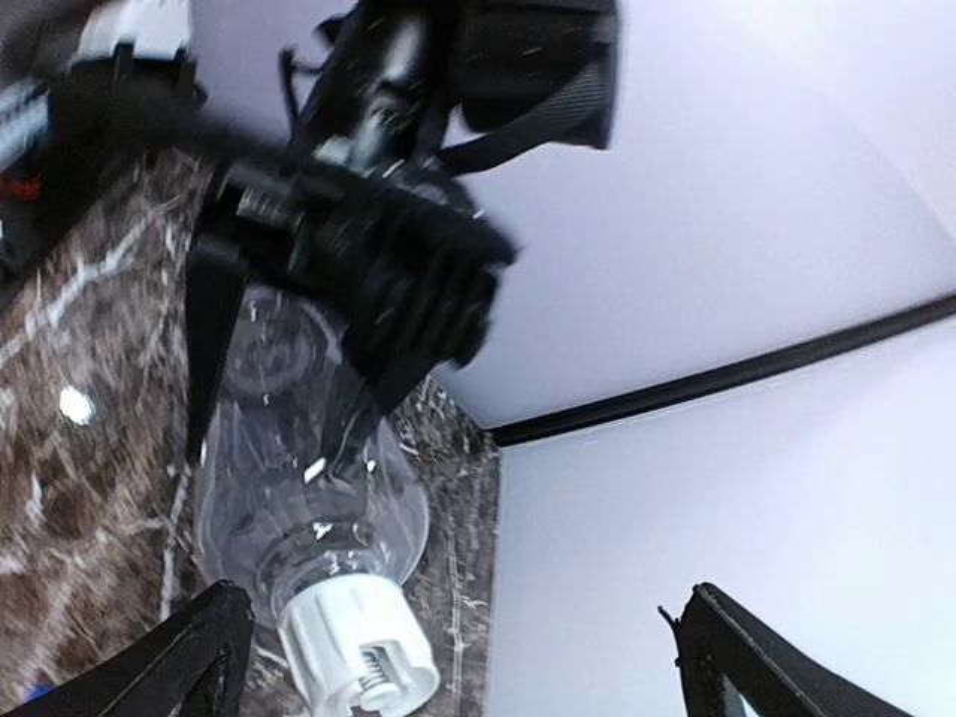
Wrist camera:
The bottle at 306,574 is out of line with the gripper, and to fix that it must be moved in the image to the right.
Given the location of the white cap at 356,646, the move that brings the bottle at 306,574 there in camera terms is 1.4 cm to the right, 0.8 cm down and 1.5 cm back.
